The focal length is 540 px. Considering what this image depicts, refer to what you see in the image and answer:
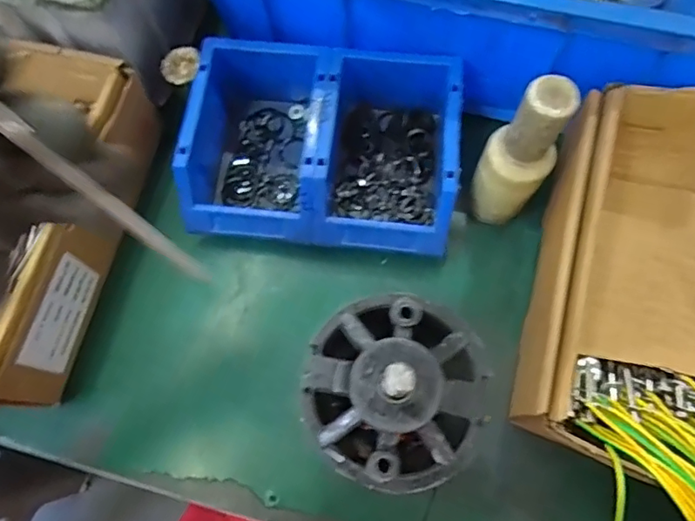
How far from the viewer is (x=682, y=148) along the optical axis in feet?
1.422

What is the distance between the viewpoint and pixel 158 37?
46.9cm

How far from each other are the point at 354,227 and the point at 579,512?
267 mm

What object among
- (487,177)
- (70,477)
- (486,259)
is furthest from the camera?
(70,477)

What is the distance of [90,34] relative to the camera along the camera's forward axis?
15.82 inches

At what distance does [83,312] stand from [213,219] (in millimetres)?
127

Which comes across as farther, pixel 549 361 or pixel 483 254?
pixel 483 254

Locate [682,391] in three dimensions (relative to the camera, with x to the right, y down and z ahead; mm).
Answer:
(220, 86, 354)

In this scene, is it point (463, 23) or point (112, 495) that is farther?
point (112, 495)

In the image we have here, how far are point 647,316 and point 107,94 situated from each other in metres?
0.431

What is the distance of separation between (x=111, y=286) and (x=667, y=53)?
464 millimetres

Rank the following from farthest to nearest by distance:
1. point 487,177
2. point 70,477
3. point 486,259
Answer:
1. point 70,477
2. point 486,259
3. point 487,177

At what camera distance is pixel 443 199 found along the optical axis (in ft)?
1.333

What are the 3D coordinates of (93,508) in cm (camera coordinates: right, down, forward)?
(-49.3, 48.1, 104.4)

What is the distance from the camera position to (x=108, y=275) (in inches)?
18.04

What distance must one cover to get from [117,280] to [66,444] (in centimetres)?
13.5

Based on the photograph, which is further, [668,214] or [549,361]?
[668,214]

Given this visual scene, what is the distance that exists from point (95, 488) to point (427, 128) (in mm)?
982

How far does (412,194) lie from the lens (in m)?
0.465

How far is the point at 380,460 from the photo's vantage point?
0.638 feet

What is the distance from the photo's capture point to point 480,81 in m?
0.435

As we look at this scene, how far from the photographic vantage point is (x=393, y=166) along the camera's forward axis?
47.7 centimetres

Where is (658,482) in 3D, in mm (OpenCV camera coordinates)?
(181, 129, 313)
